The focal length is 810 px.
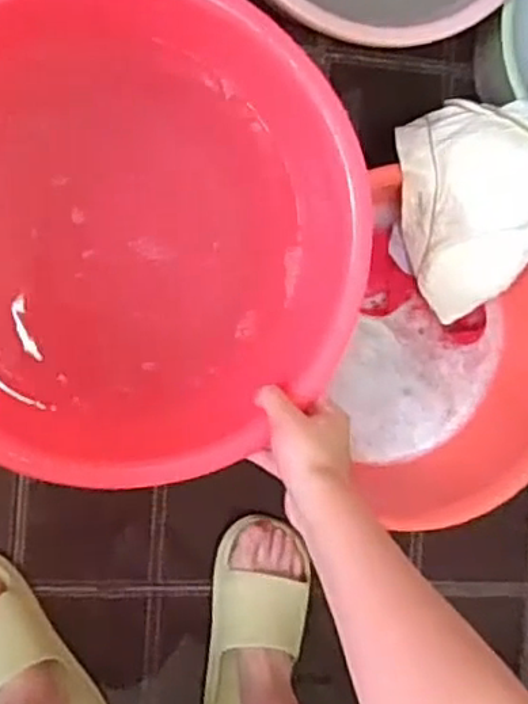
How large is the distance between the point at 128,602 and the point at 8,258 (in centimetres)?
48.3

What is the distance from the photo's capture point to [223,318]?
2.224 feet

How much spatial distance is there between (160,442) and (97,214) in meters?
0.19

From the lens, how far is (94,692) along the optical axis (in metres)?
0.89

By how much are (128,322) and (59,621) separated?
1.405ft

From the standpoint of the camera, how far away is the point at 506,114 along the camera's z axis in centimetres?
80.5

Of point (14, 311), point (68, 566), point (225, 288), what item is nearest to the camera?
point (14, 311)

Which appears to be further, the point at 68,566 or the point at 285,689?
the point at 68,566

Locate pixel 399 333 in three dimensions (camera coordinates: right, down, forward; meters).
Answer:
(0.151, -0.023, 0.933)

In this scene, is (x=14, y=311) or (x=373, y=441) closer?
(x=14, y=311)

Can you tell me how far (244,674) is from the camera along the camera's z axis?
87.8 centimetres

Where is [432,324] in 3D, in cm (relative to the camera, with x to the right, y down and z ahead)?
(18.8, -3.2, 93.5)

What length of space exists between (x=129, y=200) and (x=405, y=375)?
0.43m

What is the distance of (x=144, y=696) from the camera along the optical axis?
92.7 cm

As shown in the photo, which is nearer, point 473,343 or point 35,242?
point 35,242

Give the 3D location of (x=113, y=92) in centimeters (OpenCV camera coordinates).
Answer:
(-11.6, -20.1, 60.4)

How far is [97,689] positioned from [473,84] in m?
0.81

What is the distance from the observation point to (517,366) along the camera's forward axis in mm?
936

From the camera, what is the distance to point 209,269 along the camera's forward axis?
2.204 ft

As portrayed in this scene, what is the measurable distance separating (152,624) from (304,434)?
1.605 feet

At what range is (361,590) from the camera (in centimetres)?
44.5

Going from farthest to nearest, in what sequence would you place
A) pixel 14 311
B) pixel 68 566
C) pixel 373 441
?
pixel 68 566
pixel 373 441
pixel 14 311

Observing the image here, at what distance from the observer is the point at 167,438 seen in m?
0.61
